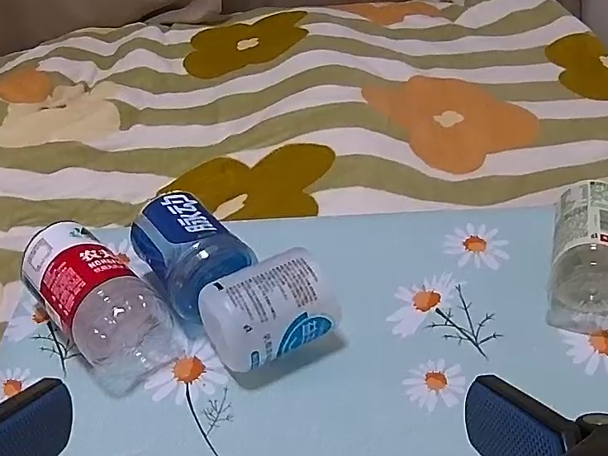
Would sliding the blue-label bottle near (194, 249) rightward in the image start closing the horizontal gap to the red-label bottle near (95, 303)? No
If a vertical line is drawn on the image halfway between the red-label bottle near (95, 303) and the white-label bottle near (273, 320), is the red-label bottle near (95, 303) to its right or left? Left
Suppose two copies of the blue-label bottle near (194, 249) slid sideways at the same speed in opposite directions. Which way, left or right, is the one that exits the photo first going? Left
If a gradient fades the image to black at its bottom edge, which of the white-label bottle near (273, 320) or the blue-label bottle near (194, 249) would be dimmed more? The white-label bottle
